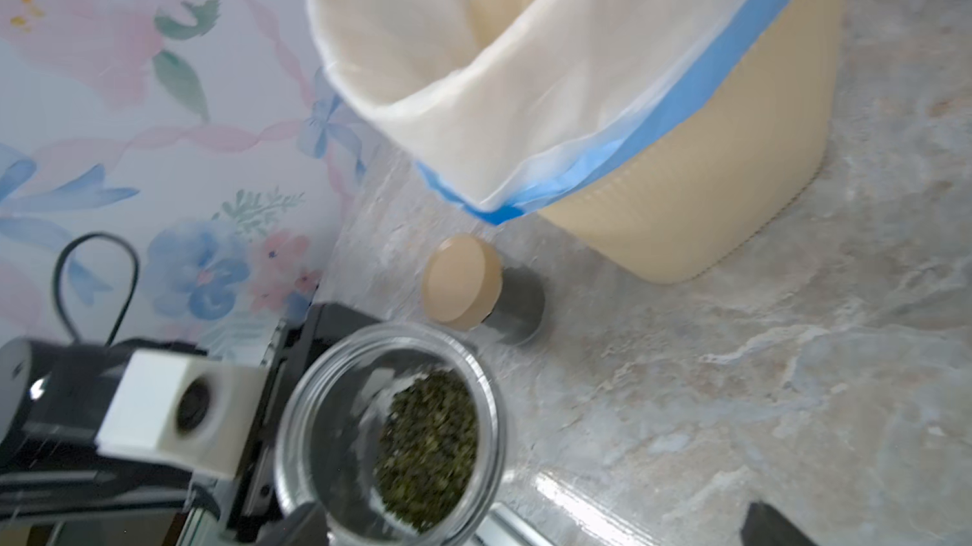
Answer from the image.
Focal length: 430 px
**Question:** How far forward is the tan-lidded jar at 480,290, measured from the fingertips along where the gripper points? Use cm. Tell me briefly.
**Answer:** About 26.7 centimeters.

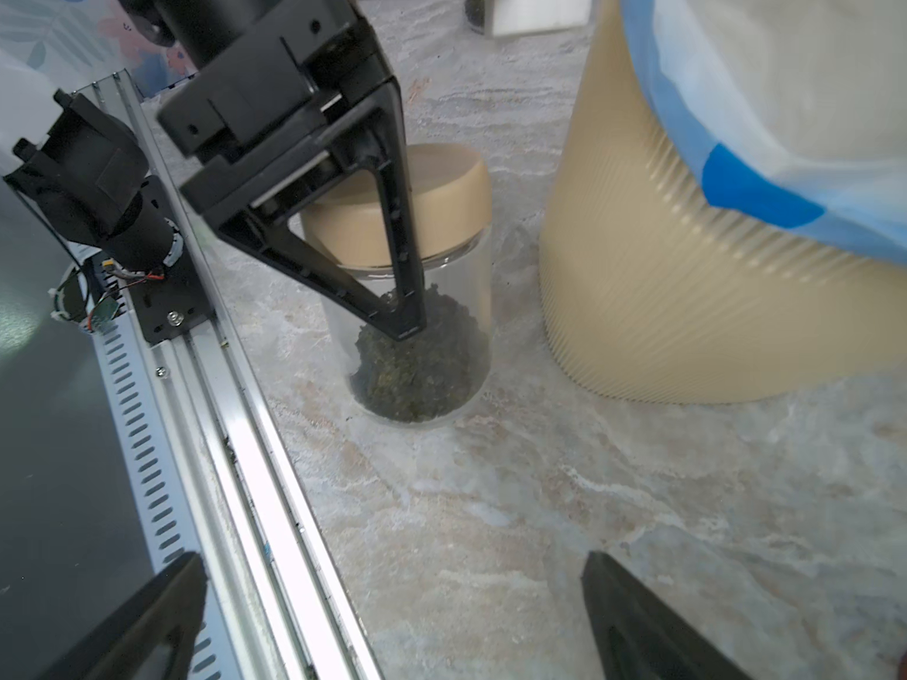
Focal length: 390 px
**Question:** How far forward is the jar at 414,378, measured from the fingertips along where the gripper points? Use cm. Tell me briefly.
**Answer:** About 11.2 centimeters.

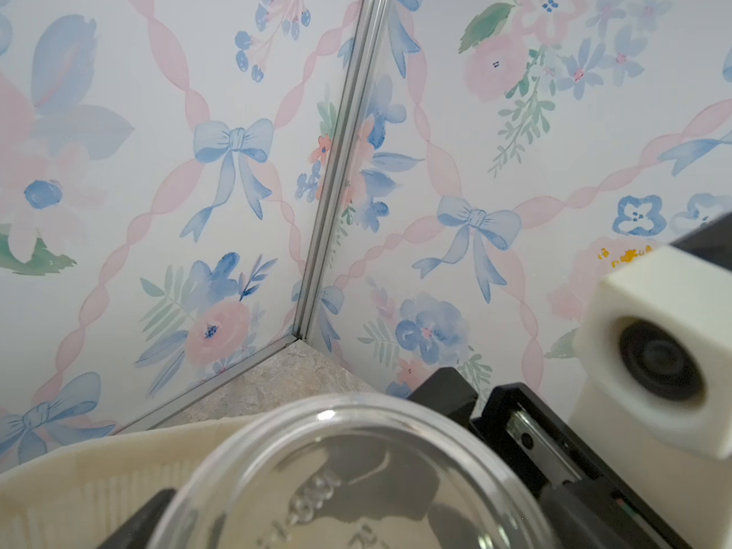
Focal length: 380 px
**Question:** How far forward is the cream ribbed bin at 3,544, measured from the fingertips along where the gripper points? Use cm. Tell me briefly.
**Answer:** About 4.5 centimeters.

